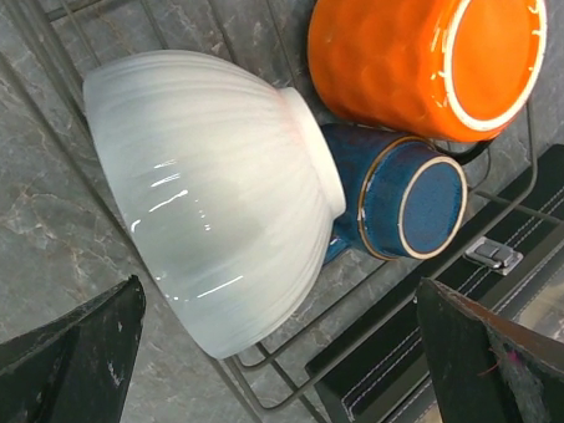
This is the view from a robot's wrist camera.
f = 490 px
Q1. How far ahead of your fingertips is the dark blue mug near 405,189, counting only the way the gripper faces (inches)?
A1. 2.8 inches.

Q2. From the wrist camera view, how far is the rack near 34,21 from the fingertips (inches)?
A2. 6.2 inches.

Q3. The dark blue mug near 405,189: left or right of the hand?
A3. Right.

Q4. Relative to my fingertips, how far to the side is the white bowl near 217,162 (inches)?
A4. 0.7 inches to the left.

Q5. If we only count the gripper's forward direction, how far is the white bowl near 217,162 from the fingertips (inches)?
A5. 0.9 inches.

